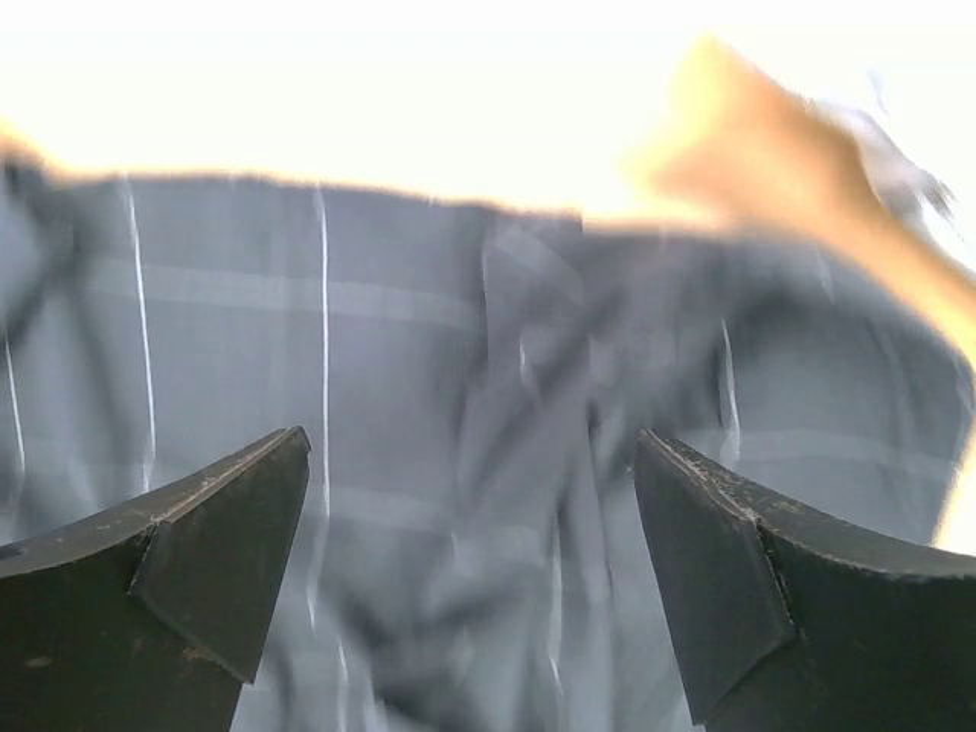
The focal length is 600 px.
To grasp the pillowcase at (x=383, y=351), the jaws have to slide left.
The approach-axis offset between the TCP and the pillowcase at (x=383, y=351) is 3.5 inches.
